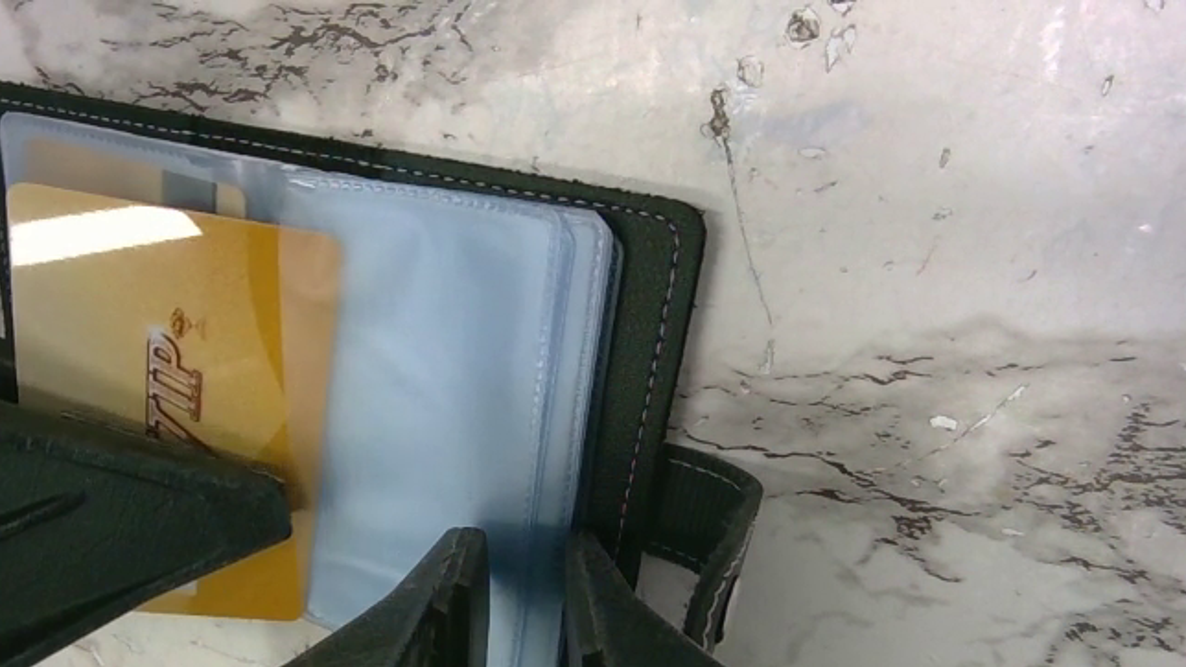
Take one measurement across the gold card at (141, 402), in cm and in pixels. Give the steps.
Actual size ≈ 5.5 cm
Edges: (20, 389), (322, 422)
Size in pixels = √((322 − 20)² + (422 − 389)²) = 304 px
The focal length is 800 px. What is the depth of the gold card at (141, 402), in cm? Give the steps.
Depth = focal length × actual size / size in pixels = 800 × 5.5 / 304 = 14.5 cm
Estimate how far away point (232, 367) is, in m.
0.151
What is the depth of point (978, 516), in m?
0.126
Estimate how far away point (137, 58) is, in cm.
15.7
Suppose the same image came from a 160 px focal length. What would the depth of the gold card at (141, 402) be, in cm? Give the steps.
Depth = focal length × actual size / size in pixels = 160 × 5.5 / 304 = 2.9 cm
